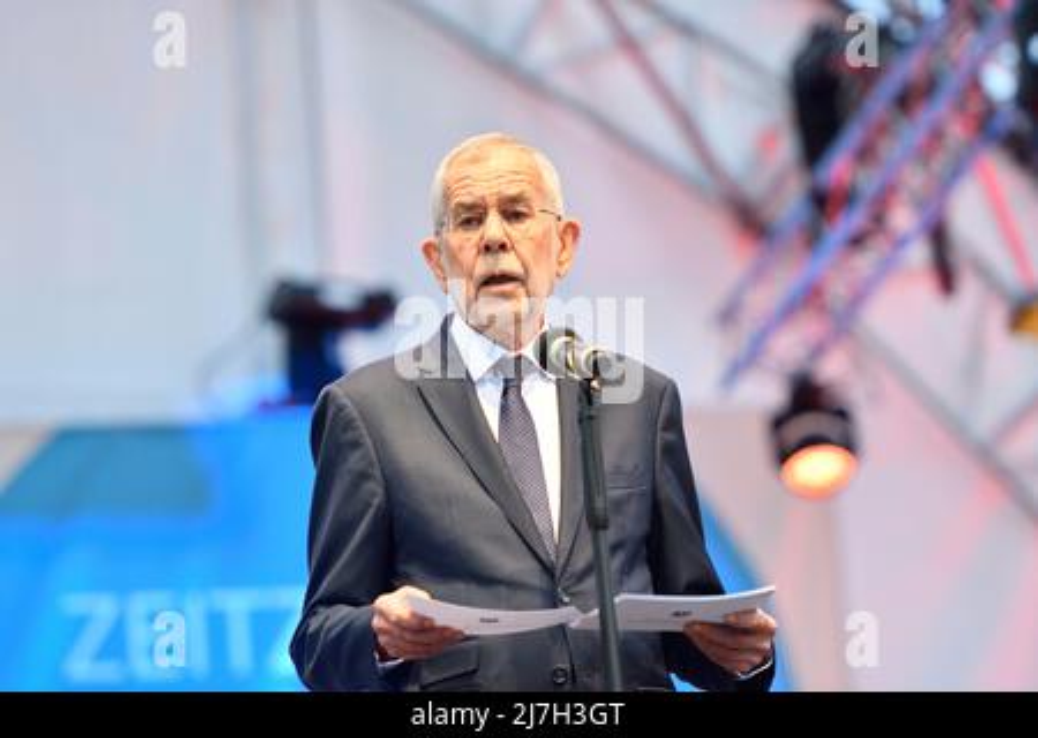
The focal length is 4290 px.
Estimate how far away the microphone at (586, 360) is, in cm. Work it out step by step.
Edges: (540, 338), (622, 381)
Actual size across the view ≈ 11.8 cm
Size in pixels = sqrt((622 - 540)^2 + (381 - 338)^2) = 93 px
Distance = focal length * actual size / size in pixels = 4290 * 11.8 / 93 = 544.3 cm
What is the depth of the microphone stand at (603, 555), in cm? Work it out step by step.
Edges: (585, 379), (612, 691)
Actual size across the view ≈ 38.0 cm
Size in pixels = sqrt((612 - 585)^2 + (691 - 379)^2) = 313 px
Distance = focal length * actual size / size in pixels = 4290 * 38.0 / 313 = 520.8 cm
